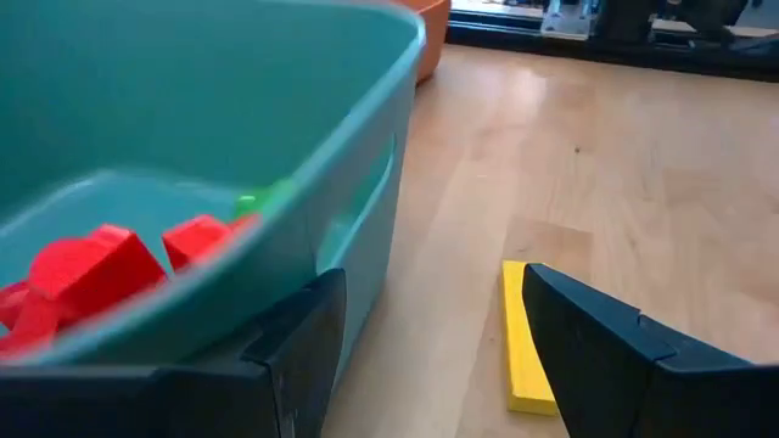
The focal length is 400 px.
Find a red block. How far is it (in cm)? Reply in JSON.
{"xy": [93, 269], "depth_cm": 13.3}
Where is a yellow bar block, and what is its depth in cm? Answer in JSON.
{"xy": [531, 399], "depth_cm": 15.4}
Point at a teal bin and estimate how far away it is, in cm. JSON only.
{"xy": [183, 102], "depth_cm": 23.6}
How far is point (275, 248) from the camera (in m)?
0.080
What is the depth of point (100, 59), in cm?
23.2
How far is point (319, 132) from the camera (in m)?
0.211
